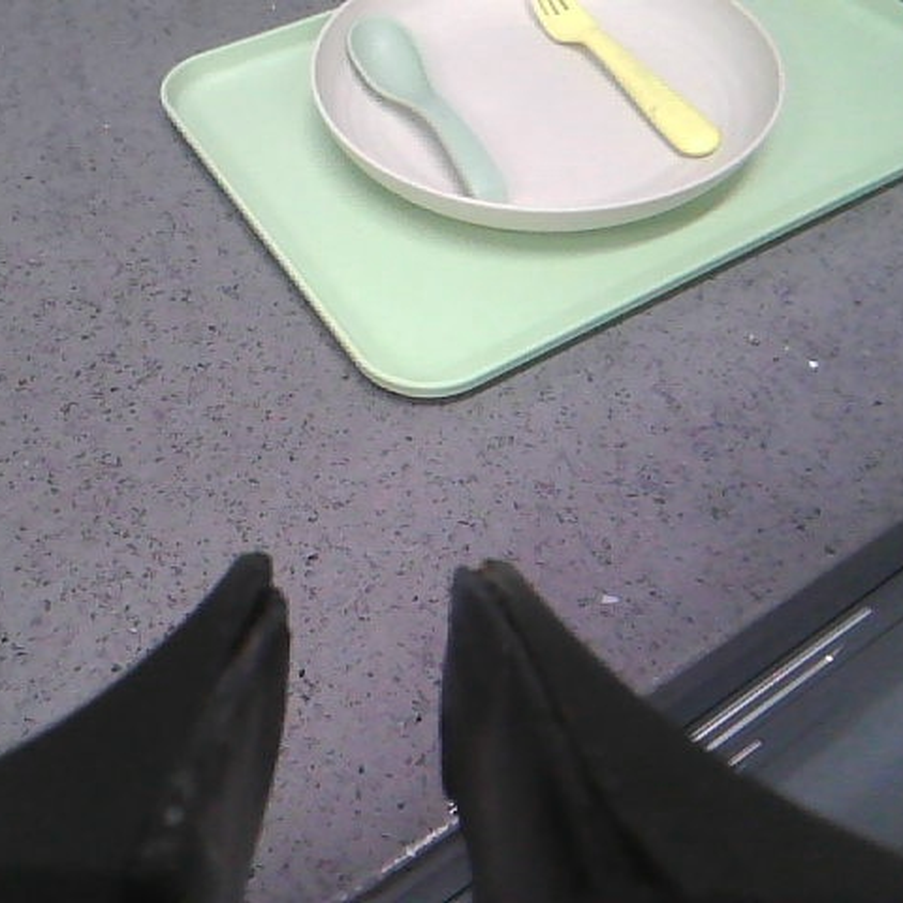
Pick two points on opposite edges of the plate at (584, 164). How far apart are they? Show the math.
True size: about 20.6 cm
Opposite edges: (322, 115), (777, 115)
Apparent size = 777 - 322 = 455 px
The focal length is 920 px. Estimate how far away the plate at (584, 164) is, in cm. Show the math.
Depth = focal length * true size / apparent size = 920 * 20.6 / 455 = 41.7 cm
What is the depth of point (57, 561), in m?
0.32
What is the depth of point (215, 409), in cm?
36.3
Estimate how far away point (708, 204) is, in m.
0.42
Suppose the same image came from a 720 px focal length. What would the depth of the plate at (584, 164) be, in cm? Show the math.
Depth = focal length * true size / apparent size = 720 * 20.6 / 455 = 32.6 cm
